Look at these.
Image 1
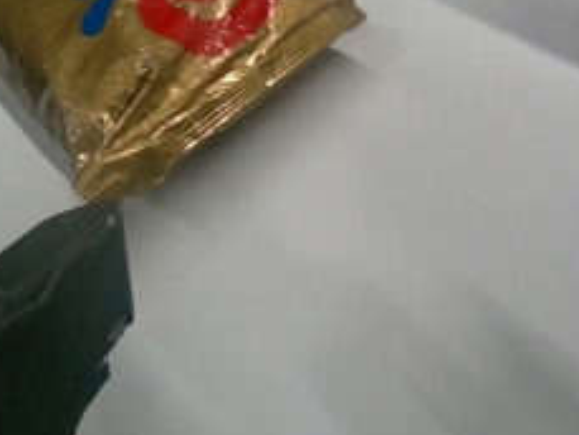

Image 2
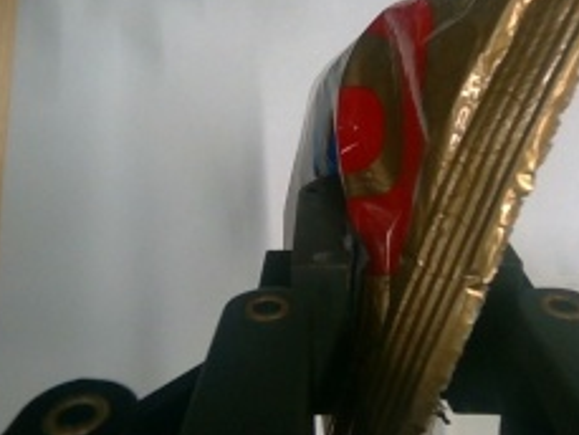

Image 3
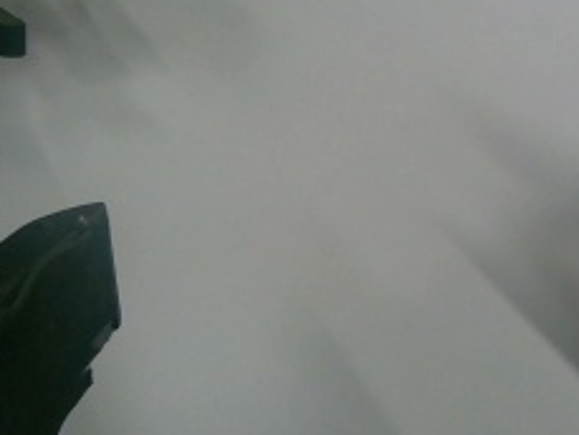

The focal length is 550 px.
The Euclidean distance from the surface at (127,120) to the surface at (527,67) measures 214 mm.
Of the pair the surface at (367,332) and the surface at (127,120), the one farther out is the surface at (127,120).
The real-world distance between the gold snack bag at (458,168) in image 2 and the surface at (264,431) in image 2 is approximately 38 mm.
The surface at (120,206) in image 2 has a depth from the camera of 319 mm.
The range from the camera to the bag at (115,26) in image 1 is 151 mm.
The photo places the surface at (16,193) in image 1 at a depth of 180 mm.
